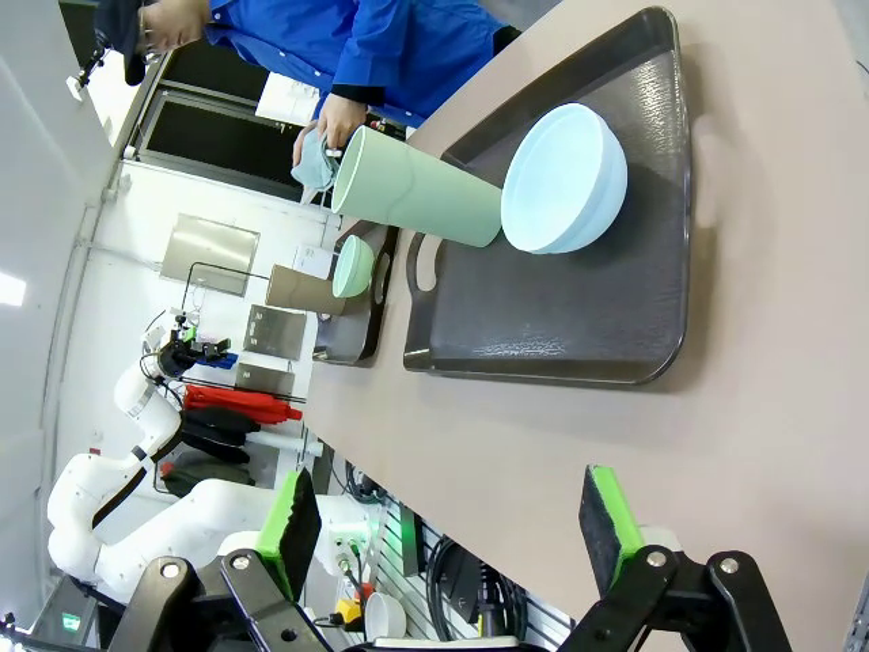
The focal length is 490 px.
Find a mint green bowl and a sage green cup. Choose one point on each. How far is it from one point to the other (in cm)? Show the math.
Mint green bowl: at (350, 281), depth ≈ 80.7 cm
Sage green cup: at (390, 184), depth ≈ 41.8 cm
Offset across the image ≈ 11.3 cm
Depth offset = 80.7 − 41.8 = 38.9 cm
Total distance = √(offset across the image² + depth offset²) = √(11.3² + 38.9²) = 40.5 cm
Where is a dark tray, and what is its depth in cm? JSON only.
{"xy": [592, 315], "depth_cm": 34.2}
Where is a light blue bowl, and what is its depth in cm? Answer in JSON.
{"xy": [565, 186], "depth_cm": 31.2}
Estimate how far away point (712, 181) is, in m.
0.265
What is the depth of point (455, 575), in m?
0.670
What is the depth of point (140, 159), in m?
3.781
